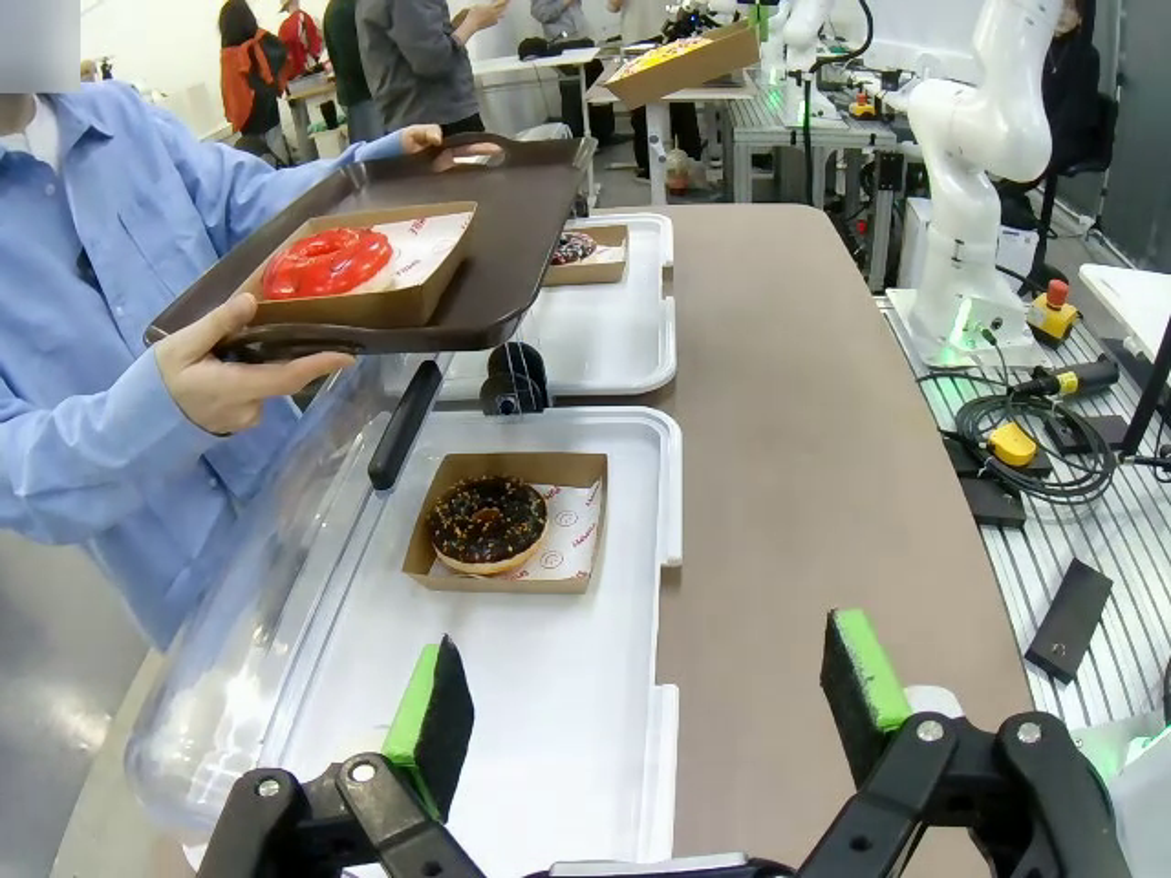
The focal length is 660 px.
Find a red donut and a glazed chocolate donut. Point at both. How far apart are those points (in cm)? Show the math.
Red donut: at (326, 275), depth: about 41.1 cm
Glazed chocolate donut: at (489, 520), depth: about 50.3 cm
Difference across the image: about 19.7 cm
Depth difference = 50.3 - 41.1 = 9.2 cm
Total distance = sqrt(difference across the image^2 + depth difference^2) = sqrt(19.7^2 + 9.2^2) = 21.7 cm
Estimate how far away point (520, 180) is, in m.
0.619
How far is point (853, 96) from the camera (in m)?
2.306
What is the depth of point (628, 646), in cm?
43.6
